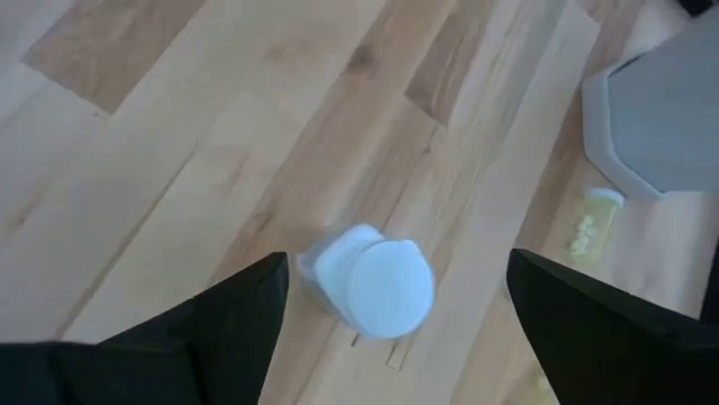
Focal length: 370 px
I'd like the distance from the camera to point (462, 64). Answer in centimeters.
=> 27.5 cm
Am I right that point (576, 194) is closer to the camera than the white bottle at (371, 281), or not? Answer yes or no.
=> no
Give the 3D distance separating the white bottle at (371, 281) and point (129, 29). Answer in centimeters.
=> 18.8 cm
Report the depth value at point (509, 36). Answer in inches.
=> 11.6 in
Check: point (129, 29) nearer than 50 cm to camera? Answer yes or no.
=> yes
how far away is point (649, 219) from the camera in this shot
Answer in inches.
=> 13.2 in
